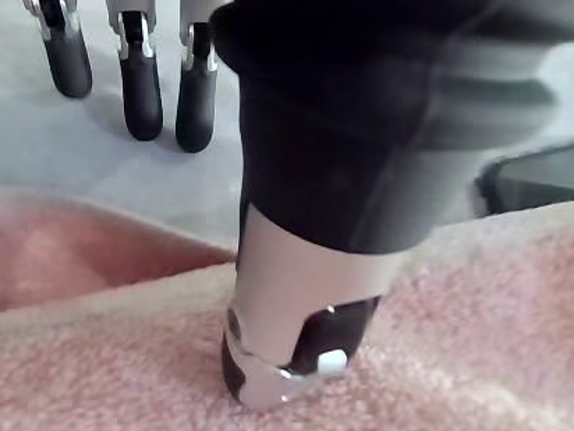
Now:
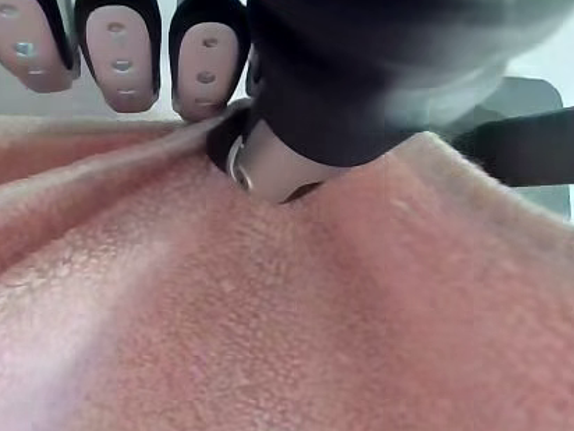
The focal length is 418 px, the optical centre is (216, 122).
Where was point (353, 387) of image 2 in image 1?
out of view
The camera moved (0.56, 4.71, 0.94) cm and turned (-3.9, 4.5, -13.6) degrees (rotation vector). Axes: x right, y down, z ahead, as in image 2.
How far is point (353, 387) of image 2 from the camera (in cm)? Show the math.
Same point in image 1: out of view, so can't triangulate
Depth by eye: about 9.8 cm
